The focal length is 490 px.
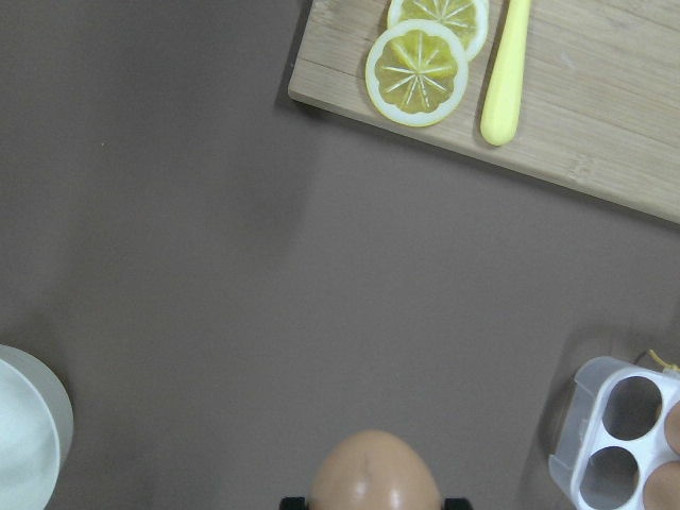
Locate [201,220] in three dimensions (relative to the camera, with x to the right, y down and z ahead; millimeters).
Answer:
(-86, -23, 307)

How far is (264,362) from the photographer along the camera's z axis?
317 mm

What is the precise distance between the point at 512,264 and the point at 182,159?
0.727 feet

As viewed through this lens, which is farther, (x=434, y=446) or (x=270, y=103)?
(x=434, y=446)

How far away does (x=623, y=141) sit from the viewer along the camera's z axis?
31.0 centimetres

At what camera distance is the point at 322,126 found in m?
0.309

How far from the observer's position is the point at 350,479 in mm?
148

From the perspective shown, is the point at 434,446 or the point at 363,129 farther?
the point at 434,446

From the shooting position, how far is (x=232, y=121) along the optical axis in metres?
0.304

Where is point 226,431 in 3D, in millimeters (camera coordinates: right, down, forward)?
(-73, 112, 318)

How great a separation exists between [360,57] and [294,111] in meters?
0.051

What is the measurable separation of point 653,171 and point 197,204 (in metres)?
0.289

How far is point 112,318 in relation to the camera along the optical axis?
0.307 m

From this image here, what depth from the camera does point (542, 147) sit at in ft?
1.001

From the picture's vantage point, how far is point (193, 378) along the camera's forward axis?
314 mm

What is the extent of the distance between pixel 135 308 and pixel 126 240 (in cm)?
4.3

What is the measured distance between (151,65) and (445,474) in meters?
0.323

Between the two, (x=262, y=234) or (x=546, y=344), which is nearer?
(x=262, y=234)

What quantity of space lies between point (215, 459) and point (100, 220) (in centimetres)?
16.7

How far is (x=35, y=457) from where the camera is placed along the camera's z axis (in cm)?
30.4

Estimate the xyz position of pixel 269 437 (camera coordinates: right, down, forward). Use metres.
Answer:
(-0.046, 0.116, 0.321)
